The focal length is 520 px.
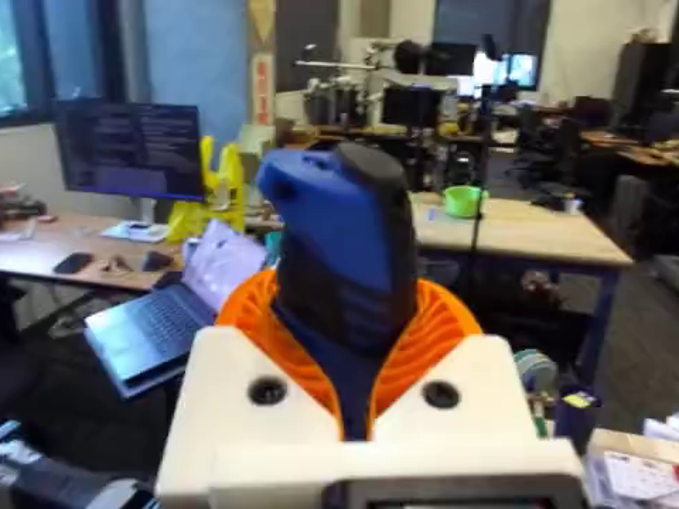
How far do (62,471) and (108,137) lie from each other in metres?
1.76

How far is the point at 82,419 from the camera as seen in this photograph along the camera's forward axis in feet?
7.46

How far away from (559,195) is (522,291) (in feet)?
2.44

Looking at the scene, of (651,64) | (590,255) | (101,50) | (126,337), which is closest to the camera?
(126,337)

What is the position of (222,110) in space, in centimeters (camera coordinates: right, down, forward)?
(-78.3, -96.6, 346.0)

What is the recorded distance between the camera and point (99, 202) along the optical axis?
3228mm

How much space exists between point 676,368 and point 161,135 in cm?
306.6

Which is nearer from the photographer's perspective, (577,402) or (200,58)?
(577,402)

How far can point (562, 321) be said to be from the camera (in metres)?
2.42

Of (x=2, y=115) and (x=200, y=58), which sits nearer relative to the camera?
(x=2, y=115)

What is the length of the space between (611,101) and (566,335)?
5964 millimetres

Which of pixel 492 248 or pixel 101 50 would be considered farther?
pixel 101 50

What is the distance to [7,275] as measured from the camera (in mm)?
1741

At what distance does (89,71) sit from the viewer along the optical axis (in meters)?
3.19

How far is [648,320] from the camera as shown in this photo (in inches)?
142.56

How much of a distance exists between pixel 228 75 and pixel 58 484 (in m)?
3.22

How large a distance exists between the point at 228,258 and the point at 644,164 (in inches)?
213.28

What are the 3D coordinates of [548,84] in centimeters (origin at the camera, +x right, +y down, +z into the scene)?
(293.1, -239.9, 723.6)

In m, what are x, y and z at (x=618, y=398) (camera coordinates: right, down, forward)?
(1.462, 0.753, 2.718)

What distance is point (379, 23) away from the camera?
6749mm

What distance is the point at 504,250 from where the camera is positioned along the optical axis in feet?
7.73

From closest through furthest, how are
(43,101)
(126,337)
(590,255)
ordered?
(126,337) → (590,255) → (43,101)

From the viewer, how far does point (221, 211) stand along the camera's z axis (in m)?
2.13
